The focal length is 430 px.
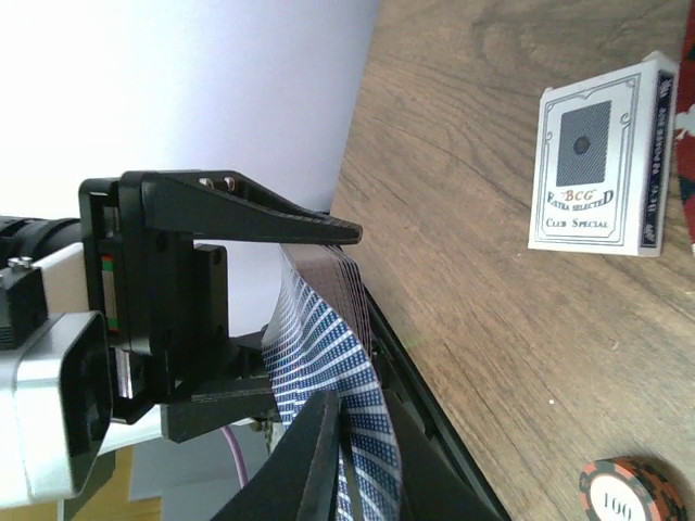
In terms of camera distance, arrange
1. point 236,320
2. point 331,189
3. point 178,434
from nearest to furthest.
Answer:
point 178,434
point 331,189
point 236,320

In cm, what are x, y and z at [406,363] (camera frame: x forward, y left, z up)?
(41.3, -6.0, -10.0)

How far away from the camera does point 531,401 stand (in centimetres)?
26.9

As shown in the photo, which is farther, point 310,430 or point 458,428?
point 458,428

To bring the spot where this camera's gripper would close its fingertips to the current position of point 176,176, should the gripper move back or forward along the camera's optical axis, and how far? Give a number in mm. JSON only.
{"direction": "forward", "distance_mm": 57}

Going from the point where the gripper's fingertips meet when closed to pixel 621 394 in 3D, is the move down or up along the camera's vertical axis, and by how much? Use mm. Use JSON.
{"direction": "down", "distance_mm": 35}

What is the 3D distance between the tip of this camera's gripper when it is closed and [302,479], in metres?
0.040

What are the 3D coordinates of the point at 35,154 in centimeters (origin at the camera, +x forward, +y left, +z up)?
(50.4, 37.3, 12.7)

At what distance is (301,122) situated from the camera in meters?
0.586

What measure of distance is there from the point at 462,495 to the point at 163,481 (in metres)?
2.898

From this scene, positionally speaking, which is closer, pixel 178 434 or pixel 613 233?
pixel 178 434

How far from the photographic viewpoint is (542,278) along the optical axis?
26.4 centimetres

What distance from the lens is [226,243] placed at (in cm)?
65.9

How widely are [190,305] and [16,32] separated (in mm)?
449

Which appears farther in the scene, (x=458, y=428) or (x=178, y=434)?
(x=458, y=428)

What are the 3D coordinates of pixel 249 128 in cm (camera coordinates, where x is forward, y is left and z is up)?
(56.9, 12.9, 17.7)

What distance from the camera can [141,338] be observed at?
16.0 cm

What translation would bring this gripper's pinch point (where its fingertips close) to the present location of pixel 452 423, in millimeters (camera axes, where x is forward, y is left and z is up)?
(247, -85, -98)

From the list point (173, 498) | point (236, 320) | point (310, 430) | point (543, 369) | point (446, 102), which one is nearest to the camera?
point (310, 430)

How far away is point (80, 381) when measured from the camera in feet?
0.381

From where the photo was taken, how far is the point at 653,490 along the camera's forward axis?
18.9 cm

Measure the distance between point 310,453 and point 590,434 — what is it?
0.750 ft

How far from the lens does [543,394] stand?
10.26 inches

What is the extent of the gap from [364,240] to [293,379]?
1.239 ft

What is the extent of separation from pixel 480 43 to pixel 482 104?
0.049m

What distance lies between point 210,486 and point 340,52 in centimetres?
268.5

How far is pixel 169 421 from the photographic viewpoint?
0.169 meters
